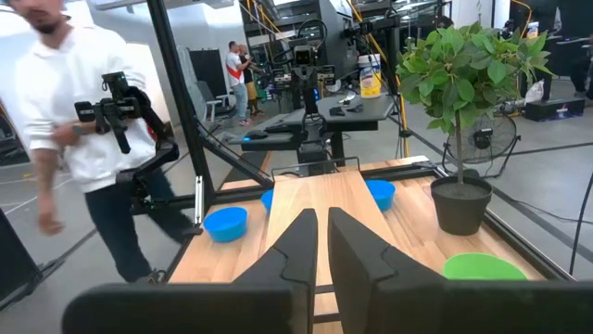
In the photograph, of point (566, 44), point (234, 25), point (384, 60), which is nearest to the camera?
point (384, 60)

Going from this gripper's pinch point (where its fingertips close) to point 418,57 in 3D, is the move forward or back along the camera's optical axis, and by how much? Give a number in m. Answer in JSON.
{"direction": "forward", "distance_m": 0.416}

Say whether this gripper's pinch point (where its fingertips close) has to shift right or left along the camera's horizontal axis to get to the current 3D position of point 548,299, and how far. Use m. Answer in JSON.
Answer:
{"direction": "right", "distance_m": 0.020}

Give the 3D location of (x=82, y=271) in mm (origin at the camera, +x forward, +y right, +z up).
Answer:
(2193, -1553, -757)

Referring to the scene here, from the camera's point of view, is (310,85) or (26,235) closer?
(310,85)

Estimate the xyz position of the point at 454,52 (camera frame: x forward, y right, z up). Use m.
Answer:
(0.488, 0.265, 0.191)

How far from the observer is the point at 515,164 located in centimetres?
271.9

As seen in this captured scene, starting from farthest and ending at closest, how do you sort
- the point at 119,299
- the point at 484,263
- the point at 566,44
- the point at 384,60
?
the point at 566,44, the point at 384,60, the point at 484,263, the point at 119,299

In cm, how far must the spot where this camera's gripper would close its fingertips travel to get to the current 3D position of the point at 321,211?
44.1

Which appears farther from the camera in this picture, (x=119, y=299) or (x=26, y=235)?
(x=26, y=235)

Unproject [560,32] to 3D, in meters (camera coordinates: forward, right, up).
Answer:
(3.567, 3.201, 1.638)

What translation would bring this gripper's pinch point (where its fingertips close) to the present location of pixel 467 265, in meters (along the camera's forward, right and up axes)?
(0.419, 0.299, -0.154)

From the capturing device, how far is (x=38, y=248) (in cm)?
259.7

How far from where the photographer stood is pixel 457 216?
0.62 meters

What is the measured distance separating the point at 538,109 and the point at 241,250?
4.34 metres

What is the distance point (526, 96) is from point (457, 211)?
4244 mm

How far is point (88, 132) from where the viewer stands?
1.01 meters

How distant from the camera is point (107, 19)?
4493 millimetres

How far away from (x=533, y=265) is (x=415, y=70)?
0.41m

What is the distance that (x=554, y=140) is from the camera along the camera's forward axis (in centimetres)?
308.3

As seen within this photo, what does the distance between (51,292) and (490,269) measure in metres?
2.58

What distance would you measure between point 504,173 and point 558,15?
245.2 centimetres

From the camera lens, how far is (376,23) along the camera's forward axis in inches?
51.52

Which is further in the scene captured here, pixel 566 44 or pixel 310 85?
pixel 566 44

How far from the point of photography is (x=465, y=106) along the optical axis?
502 mm

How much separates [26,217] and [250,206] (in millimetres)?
3707

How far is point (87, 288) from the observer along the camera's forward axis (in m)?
2.01
